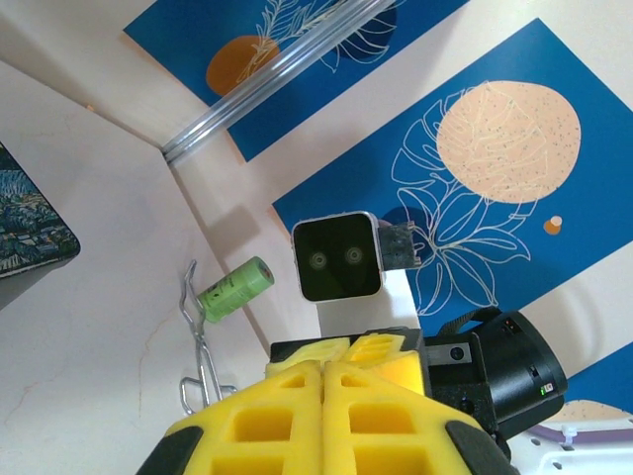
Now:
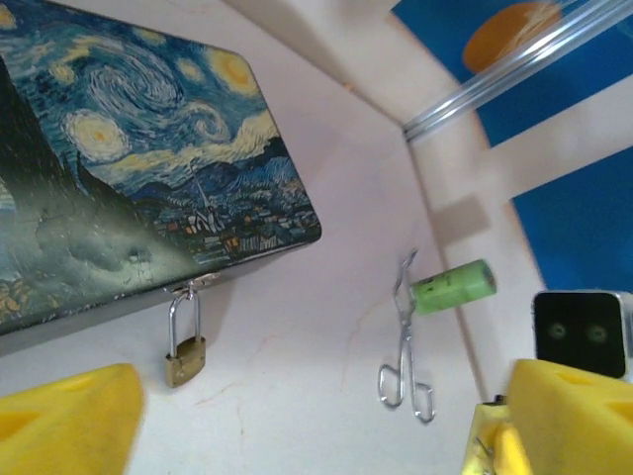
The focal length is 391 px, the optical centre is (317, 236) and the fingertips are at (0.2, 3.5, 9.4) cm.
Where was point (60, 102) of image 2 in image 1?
out of view
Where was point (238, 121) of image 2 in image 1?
out of view
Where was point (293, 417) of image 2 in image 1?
[84, 465]
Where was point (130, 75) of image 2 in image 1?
out of view
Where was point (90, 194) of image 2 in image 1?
out of view
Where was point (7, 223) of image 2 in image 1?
out of view
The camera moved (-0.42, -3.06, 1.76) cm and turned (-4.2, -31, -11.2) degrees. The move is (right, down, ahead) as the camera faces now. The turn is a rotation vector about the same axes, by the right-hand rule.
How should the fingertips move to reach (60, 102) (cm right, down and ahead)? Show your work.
In image 1: out of view, so can't triangulate
Depth by eye ≈ 20.0 cm
Right of the camera ≈ -13.3 cm
Down from the camera ≈ -7.0 cm
Offset = (right, down, depth) - fingertips = (-13.3, -7.0, 20.0) - (0.2, 3.5, 9.4) = (-13.5, -10.5, 10.6) cm
Between the fingers? no
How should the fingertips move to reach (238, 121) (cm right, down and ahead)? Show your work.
In image 1: out of view, so can't triangulate
Depth by eye ≈ 29.7 cm
Right of the camera = (x - centre x) * depth / focal length = (238 - 317) * 29.7 / 391 = -6.0 cm
Down from the camera = (y - centre y) * depth / focal length = (121 - 236) * 29.7 / 391 = -8.7 cm
Offset = (right, down, depth) - fingertips = (-6.0, -8.7, 29.7) - (0.2, 3.5, 9.4) = (-6.2, -12.2, 20.3) cm
Between the fingers? no
